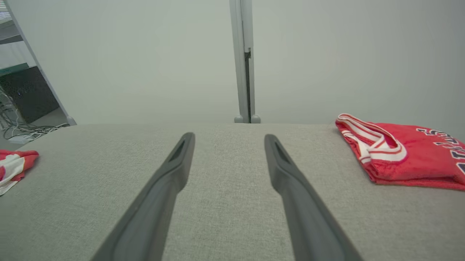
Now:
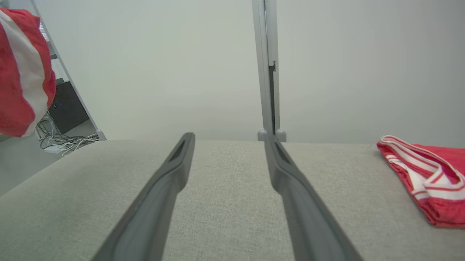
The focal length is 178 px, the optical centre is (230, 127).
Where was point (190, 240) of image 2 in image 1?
hidden
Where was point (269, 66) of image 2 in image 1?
[245, 53]
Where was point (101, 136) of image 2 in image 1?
[72, 124]
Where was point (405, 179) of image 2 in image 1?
[355, 149]
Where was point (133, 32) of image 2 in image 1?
[107, 12]
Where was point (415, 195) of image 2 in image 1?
[362, 160]
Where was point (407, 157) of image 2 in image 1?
[357, 130]
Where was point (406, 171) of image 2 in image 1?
[356, 142]
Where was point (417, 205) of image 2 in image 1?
[363, 168]
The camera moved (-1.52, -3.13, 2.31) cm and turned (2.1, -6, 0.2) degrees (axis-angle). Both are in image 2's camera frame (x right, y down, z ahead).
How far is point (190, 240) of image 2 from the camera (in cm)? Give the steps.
Match in image 1: hidden, so can't triangulate
Estimated depth ~ 22.8 cm
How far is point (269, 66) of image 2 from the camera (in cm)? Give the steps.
Match in image 1: (245, 53)
Lens distortion: small
With the camera's turn undone = (245, 53) rotated by (-2.1, 6, -0.2) degrees = (263, 59)
Parallax in y = 59 - 66 = -7 px, too small to triangulate
Estimated depth ~ 61.0 cm
